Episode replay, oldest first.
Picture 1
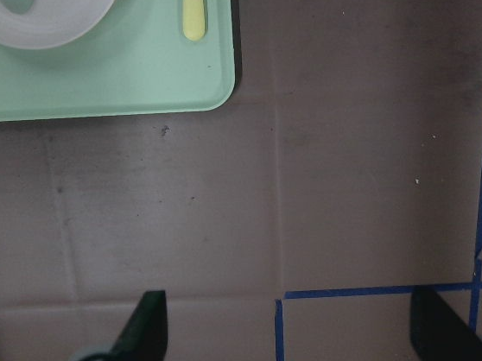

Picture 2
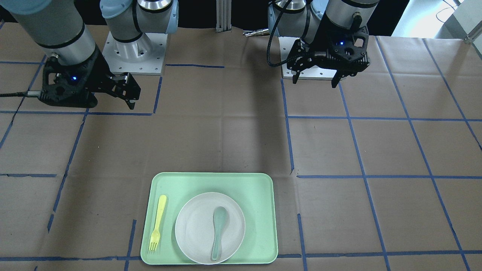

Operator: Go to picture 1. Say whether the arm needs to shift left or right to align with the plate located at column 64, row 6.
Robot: left
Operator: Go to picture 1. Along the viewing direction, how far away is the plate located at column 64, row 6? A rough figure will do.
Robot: approximately 40 cm
